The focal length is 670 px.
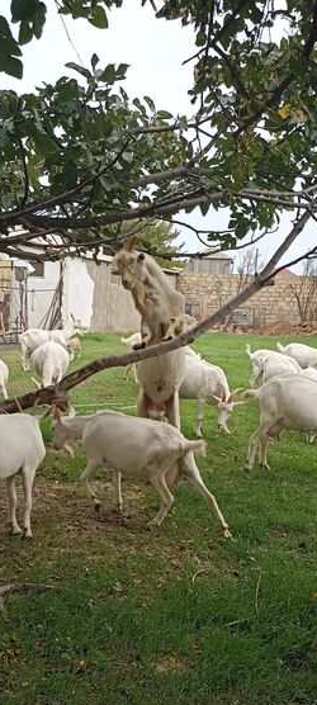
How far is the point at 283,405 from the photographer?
765cm

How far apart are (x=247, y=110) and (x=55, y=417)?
366cm

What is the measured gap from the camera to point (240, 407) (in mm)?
11656

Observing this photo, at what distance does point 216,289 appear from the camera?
32972 millimetres

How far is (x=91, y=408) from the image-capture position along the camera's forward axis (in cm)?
1083

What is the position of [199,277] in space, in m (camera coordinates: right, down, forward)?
(2.04, -3.67, 33.30)

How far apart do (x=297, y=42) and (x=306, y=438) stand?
708cm

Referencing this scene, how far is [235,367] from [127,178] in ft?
42.5

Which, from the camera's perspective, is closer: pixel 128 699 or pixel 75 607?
pixel 128 699

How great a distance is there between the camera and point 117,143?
3.43 metres

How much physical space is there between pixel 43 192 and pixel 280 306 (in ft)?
98.6

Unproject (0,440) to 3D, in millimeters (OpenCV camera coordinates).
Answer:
(-1203, 676, 5105)

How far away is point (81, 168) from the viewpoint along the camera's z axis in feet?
10.9

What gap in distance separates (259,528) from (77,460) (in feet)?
9.18

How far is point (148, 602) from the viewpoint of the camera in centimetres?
439

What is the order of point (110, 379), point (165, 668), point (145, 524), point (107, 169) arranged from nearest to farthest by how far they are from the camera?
point (107, 169)
point (165, 668)
point (145, 524)
point (110, 379)

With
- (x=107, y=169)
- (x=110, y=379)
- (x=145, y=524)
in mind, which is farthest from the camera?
(x=110, y=379)

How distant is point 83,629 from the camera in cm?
394

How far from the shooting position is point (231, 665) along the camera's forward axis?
11.9ft

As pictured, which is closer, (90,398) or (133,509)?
(133,509)

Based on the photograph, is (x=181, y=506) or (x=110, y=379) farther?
(x=110, y=379)

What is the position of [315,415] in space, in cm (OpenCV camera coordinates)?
(179, 72, 756)

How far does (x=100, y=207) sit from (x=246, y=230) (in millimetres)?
1008
